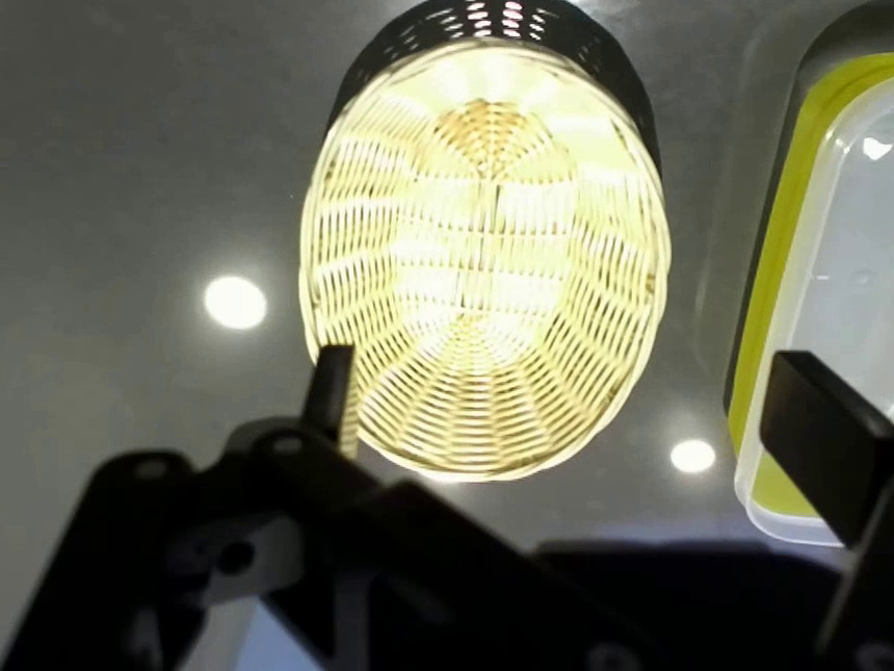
More than 0.07 m wide: is that true of the pale woven bowl at (476,264)?
yes

